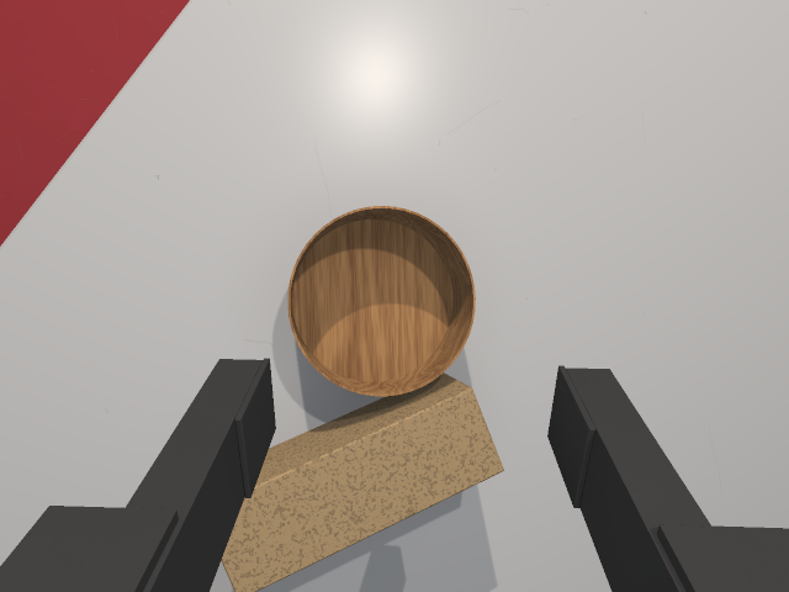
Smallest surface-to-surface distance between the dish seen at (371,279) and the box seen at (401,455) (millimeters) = 6 millimetres
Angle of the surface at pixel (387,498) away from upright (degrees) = 90 degrees
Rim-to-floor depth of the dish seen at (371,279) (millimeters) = 31 millimetres
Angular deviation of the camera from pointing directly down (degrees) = 11 degrees
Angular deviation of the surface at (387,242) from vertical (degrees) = 90 degrees
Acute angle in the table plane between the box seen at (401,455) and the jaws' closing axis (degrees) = 23 degrees
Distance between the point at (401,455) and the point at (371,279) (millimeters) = 91 millimetres
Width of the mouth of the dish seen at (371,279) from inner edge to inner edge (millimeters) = 86 millimetres
